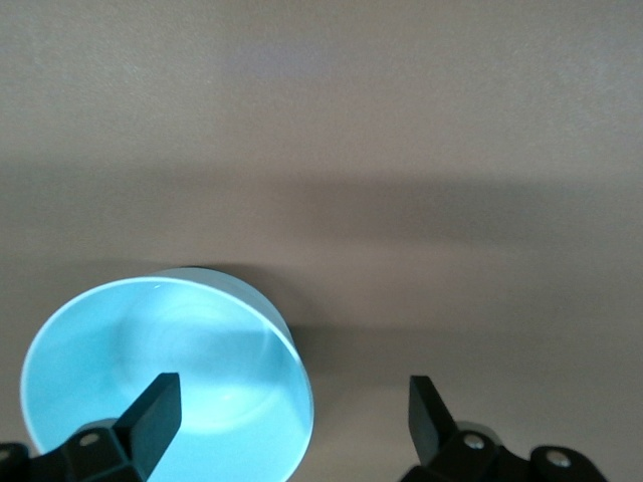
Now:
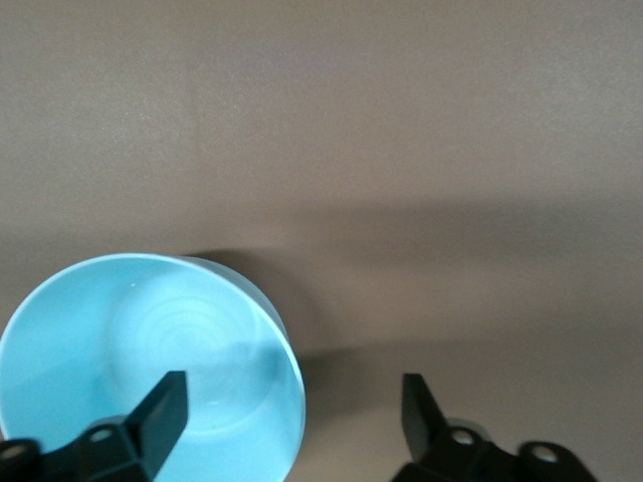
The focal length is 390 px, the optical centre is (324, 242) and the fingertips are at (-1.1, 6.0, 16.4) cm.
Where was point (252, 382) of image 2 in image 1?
[259, 378]
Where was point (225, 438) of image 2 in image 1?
[236, 429]
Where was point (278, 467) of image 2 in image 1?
[288, 460]
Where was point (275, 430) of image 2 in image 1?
[284, 422]
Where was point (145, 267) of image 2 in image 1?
[156, 283]
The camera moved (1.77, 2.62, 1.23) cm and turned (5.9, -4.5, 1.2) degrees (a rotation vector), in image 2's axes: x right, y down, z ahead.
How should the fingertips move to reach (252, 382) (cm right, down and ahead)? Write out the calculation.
Match in image 1: (259, 378)
Lens distortion: small
Without the rotation = (259, 378) rotated by (-5.9, 4.5, -1.2) degrees = (291, 424)
Shift in y = 424 − 382 = 42 px
Pixels from centre = 424 − 242 = 182 px
Depth = (focal length × move down − pixels from centre × move ahead) / shift = (390 × 2.62 − 182 × 1.23) / 42 = (1021.8 − 223.86) / 42 = 797.94 / 42 = 19.0 cm
Right of the camera = (x − centre x) × depth / focal length = (252 − 324) × 19.0 / 390 = -3.5 cm
Down from the camera = (y − centre y) × depth / focal length = (382 − 242) × 19.0 / 390 = 6.8 cm
From the fingertips = (right, down, depth) − fingertips = (-3.5, 6.8, 19.0) − (-1.1, 6.0, 16.4) = (-2.4, 0.8, 2.6) cm
Would closing now pinch that exact spot? no
